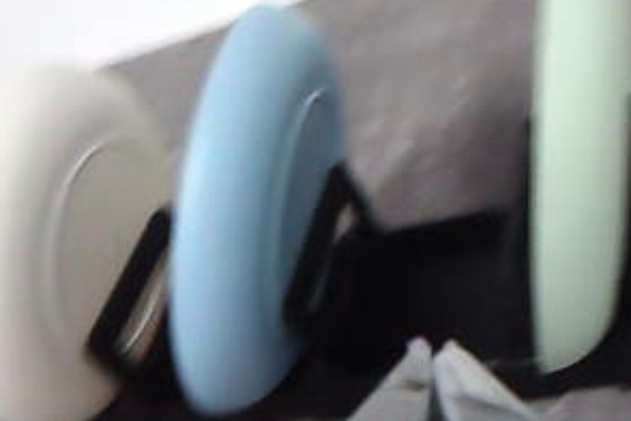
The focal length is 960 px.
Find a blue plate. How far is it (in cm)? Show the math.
Location: (262, 149)
Edge pixels: (205, 413), (296, 11)
Span in pixels = √((296 − 205)² + (413 − 11)²) = 412 px
Actual span ≈ 18.2 cm
Distance from the camera = focal length × actual span / span in pixels = 960 × 18.2 / 412 = 42.4 cm
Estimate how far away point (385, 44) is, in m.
0.733
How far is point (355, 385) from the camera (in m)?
0.465
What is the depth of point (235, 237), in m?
0.377
